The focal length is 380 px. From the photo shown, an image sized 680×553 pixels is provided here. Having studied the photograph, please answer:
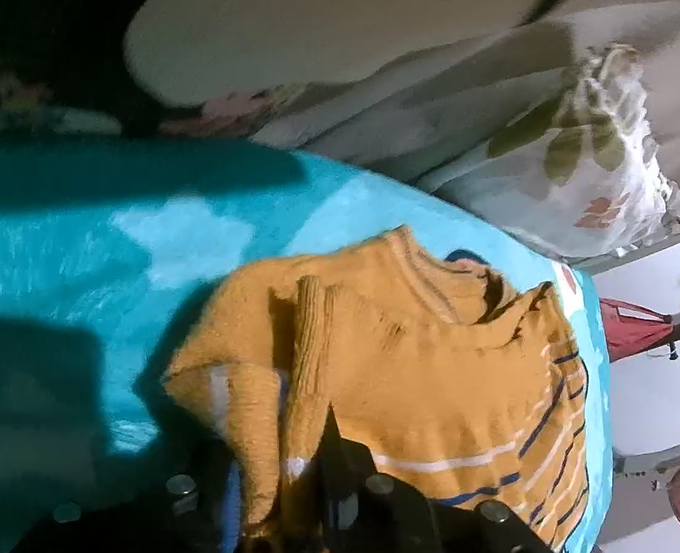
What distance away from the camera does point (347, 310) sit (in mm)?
128

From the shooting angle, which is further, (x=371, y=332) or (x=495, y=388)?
(x=495, y=388)

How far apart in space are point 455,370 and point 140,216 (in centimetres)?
15.9

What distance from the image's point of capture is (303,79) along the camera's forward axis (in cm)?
12.9

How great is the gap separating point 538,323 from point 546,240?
0.563ft

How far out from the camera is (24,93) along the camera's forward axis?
6.8 centimetres

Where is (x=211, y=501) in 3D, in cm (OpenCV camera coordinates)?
(-2.6, 4.8, 6.7)

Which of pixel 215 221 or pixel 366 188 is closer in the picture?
pixel 215 221

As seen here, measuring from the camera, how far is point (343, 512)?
0.221 ft

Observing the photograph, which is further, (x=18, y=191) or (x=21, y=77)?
(x=18, y=191)

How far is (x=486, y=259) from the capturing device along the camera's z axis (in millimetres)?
322

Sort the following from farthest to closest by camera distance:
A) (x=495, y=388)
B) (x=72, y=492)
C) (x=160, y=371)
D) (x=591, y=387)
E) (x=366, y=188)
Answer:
(x=591, y=387) → (x=366, y=188) → (x=495, y=388) → (x=160, y=371) → (x=72, y=492)

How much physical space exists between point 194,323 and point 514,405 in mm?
195

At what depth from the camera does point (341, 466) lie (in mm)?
81

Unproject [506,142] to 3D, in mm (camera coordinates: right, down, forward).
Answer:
(128, -102, 252)

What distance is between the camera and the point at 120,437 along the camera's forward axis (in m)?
0.10

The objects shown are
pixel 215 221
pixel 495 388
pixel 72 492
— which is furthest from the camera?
pixel 495 388

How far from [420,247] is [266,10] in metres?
0.18

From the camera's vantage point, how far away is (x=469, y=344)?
0.19 m

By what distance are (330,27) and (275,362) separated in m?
0.10

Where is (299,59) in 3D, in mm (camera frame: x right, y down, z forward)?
(-10, -72, 109)

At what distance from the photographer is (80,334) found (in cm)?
10.6

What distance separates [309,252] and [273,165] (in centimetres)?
5.2
